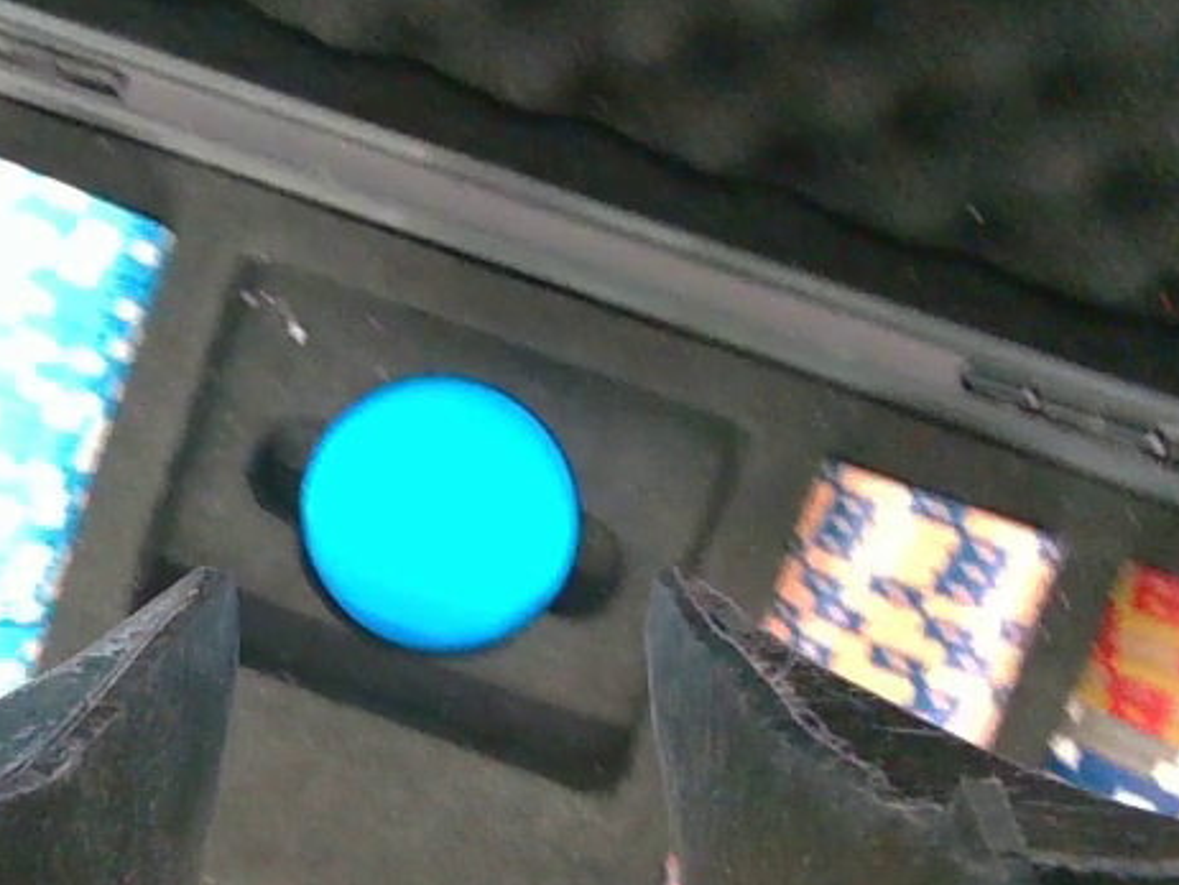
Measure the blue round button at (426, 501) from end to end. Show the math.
Real size ~ 5.1 cm
Opposite edges: (340, 415), (540, 615)
Apparent size = sqrt((540 - 340)**2 + (615 - 415)**2) = 283 px
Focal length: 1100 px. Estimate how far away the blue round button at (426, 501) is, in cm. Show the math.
Depth = focal length * real size / apparent size = 1100 * 5.1 / 283 = 19.8 cm
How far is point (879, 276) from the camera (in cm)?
17.4
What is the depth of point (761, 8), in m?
0.166
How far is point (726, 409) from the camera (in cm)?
18.1
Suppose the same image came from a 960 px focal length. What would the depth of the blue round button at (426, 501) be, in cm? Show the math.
Depth = focal length * real size / apparent size = 960 * 5.1 / 283 = 17.3 cm
